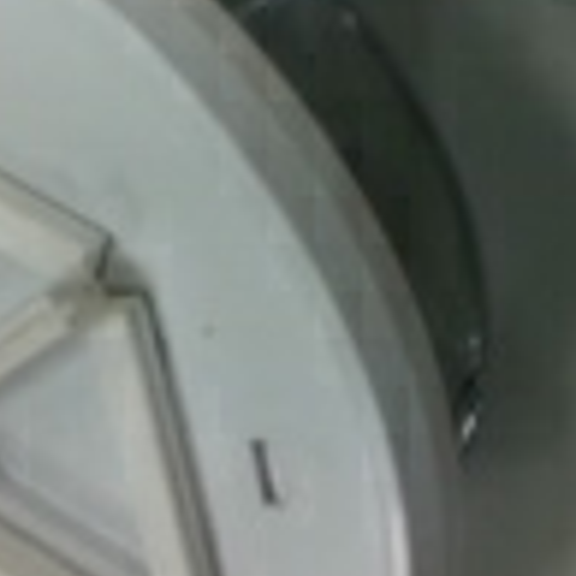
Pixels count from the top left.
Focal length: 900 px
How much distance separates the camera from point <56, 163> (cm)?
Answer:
Approximately 17.2 cm.
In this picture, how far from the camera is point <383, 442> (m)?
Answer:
Approximately 0.155 m.
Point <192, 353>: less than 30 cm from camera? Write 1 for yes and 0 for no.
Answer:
1
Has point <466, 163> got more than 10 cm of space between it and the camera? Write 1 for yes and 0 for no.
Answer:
1
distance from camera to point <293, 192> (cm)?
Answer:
Approximately 14.9 cm.
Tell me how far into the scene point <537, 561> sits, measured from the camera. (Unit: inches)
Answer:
Approximately 10.7 in.
